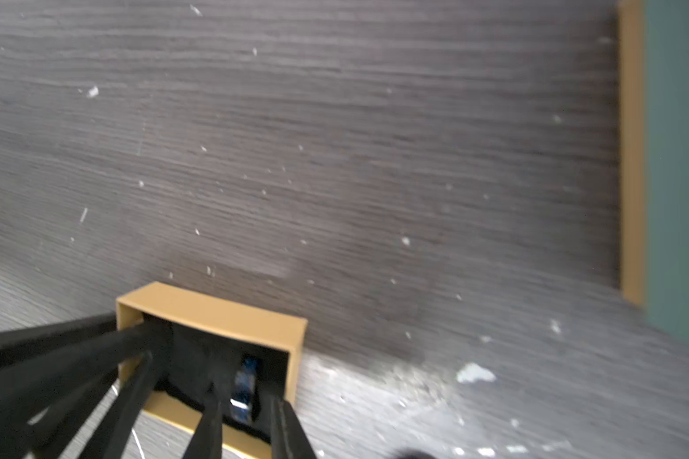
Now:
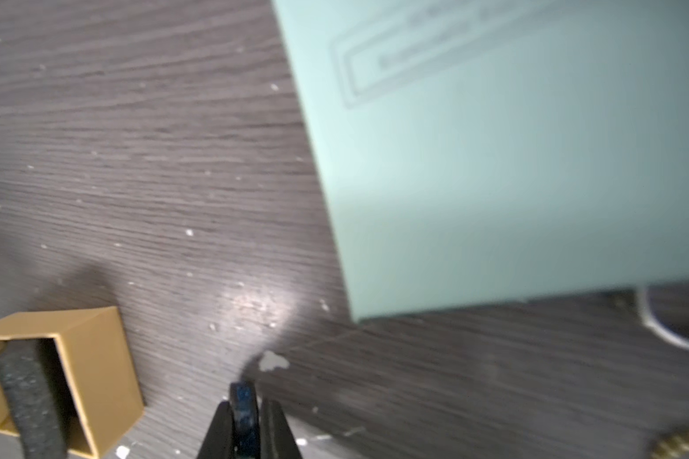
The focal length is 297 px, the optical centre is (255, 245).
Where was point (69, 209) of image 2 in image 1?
[246, 198]
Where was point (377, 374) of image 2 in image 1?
[599, 394]
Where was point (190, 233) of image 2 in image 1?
[406, 241]
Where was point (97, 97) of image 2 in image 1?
[323, 93]
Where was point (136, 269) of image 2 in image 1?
[321, 268]
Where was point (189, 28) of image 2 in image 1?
[468, 47]
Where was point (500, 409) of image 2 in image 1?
out of view
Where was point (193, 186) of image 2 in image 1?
[426, 197]
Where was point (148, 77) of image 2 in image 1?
[399, 85]
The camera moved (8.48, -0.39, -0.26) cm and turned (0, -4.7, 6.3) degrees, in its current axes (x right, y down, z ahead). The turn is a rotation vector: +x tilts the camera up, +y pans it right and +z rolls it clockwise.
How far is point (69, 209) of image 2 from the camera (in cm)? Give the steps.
In image 1: (246, 198)
Lens distortion: small
Without the rotation = (246, 198) rotated by (0, 4.7, -6.3) degrees = (265, 198)
Shift in x = 265 - 69 = 196 px
Pixels from centre = 265 - 255 = 10 px
Depth = (focal length · move right - pixels from centre · move ahead) / shift = (297 · 8.48 - 10 · (-0.26)) / 196 = (2518.56 - (-2.6)) / 196 = 2521.16 / 196 = 12.9 cm
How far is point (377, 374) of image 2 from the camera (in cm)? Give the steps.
In image 1: (599, 394)
Lens distortion: small, but non-square pixels can throw off triangulation
Depth by eye ≈ 8.7 cm
